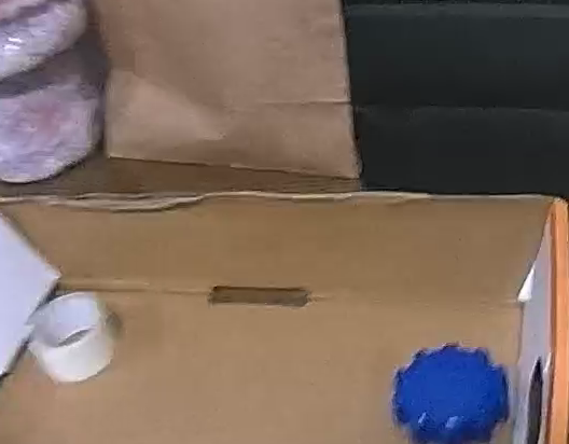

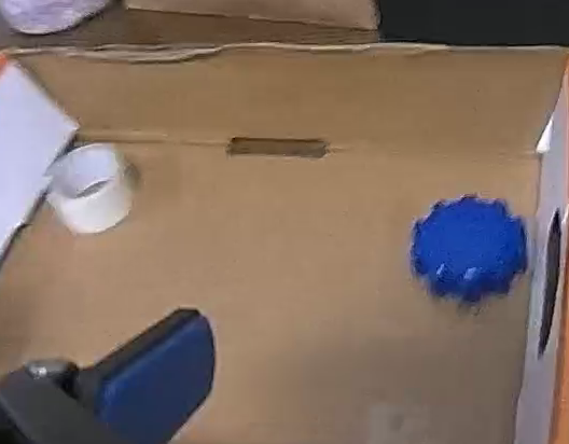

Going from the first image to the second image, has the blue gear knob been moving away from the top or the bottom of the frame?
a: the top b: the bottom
b
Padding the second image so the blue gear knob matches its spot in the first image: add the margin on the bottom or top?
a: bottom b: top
b
